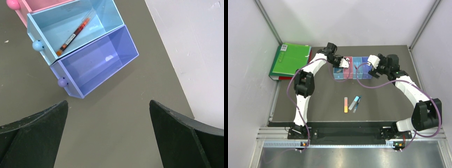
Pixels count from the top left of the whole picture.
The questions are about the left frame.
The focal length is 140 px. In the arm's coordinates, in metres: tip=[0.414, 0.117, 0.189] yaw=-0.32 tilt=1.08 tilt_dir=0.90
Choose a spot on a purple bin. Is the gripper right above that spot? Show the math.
Purple bin: pixel (98, 61)
Spot straight below the gripper: (65, 101)
Offset right in the picture ~ 0.074 m
Offset up in the picture ~ 0.096 m
Picture right, in the arm's axes = (cos(yaw), sin(yaw)) = (cos(-0.32), sin(-0.32)) = (0.949, -0.315)
Picture up, in the arm's axes = (-sin(yaw), cos(yaw)) = (0.315, 0.949)
Move = offset right * picture right + offset up * picture up = 0.074 * (0.949, -0.315) + 0.096 * (0.315, 0.949) = (0.100, 0.068) m
New position = tip + move = (0.414, 0.117) + (0.100, 0.068) = (0.514, 0.185) m
Length of the move = sqrt(0.100**2 + 0.068**2) = 0.121 m
Lined up (within 0.02 m)? 0.121 >= 0.02, so no
